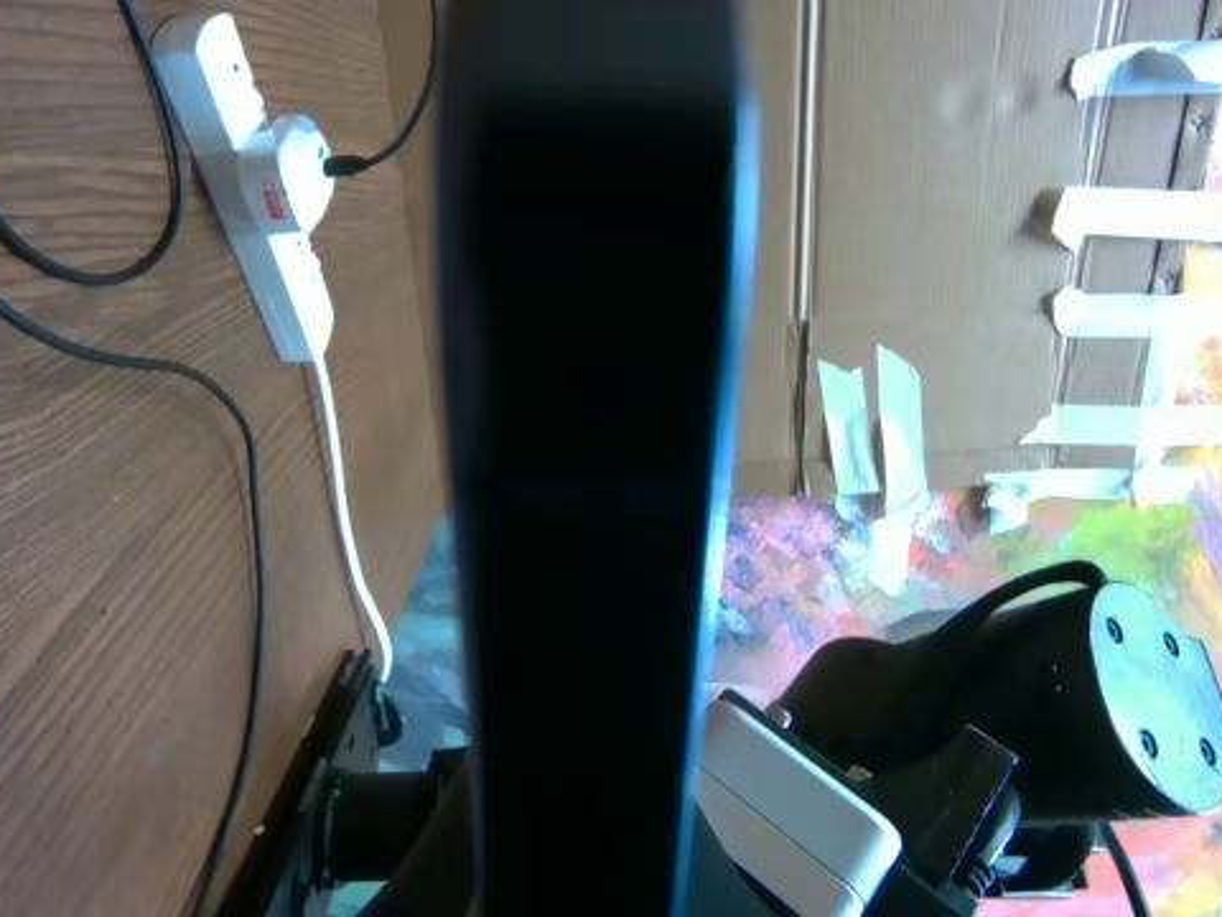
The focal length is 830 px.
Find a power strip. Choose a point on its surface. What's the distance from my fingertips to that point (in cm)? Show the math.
Where the fingertips would meet: at (576, 753), depth ≈ 9.5 cm
Power strip: at (258, 156), depth ≈ 43.5 cm
Ahead = object depth − fingertip depth = 43.5 − 9.5 = 34.0 cm
Right of the fingertips ≈ -17.2 cm
Down from the fingertips ≈ -19.4 cm
Total distance = √(ahead² + right² + down²) = √(34.0² + (-17.2)² + (-19.4)²) = 42.8 cm
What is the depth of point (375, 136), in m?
0.788
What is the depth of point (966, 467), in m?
1.042
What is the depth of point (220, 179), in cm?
44.6
